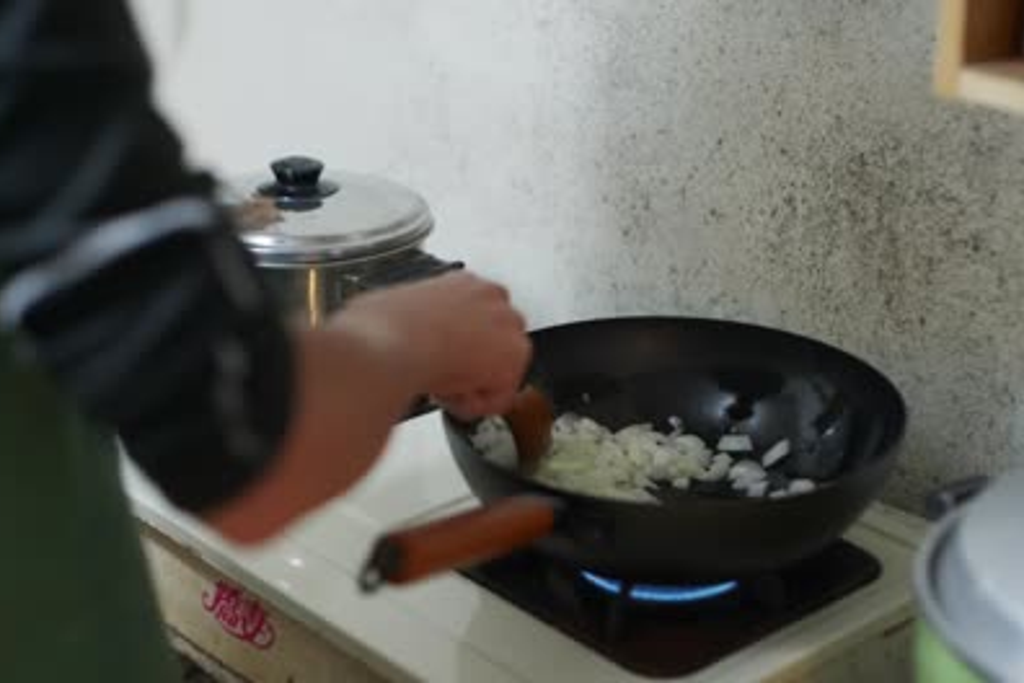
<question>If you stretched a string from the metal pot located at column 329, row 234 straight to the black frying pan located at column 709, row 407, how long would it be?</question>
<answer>About 0.31 m, straight-line.</answer>
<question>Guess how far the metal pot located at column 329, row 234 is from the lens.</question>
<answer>Roughly 1.68 m from the viewpoint.</answer>
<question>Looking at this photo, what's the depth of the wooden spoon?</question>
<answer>Depth: 1.49 m.</answer>
